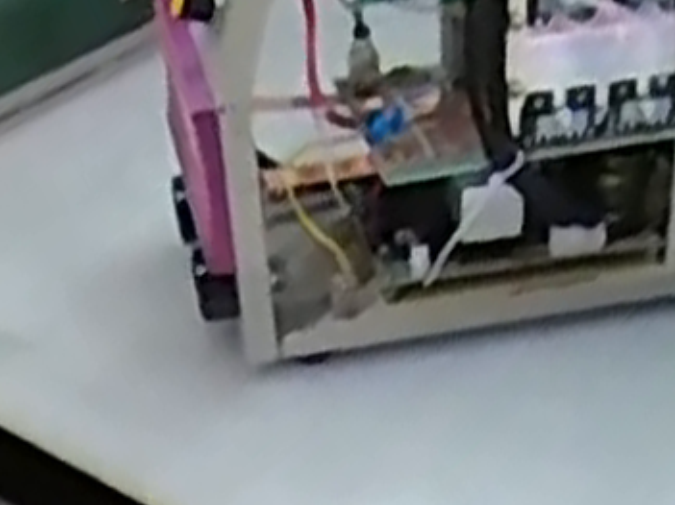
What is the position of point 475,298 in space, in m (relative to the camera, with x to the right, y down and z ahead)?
(0.069, 0.023, 0.756)

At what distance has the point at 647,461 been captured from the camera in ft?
2.25

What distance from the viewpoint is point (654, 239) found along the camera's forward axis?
32.09 inches

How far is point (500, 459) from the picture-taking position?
0.70m

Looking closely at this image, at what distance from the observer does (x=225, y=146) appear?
0.70 metres

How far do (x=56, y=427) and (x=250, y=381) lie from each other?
0.344ft

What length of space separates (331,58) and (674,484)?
0.29 metres

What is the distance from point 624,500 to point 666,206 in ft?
0.62

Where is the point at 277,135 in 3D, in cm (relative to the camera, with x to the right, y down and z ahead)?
(-3.1, -6.2, 81.3)

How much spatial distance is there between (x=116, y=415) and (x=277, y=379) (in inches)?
3.36

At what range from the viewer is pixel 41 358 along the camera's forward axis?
794 millimetres

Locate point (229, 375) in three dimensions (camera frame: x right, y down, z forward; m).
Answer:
(-0.053, 0.061, 0.758)

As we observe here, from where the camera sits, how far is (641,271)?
2.587 feet

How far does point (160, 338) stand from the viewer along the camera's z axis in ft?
2.55

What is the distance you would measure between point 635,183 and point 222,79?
238mm

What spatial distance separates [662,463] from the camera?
687mm

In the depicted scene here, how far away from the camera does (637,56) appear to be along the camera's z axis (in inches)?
28.96

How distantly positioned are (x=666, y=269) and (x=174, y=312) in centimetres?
25.7
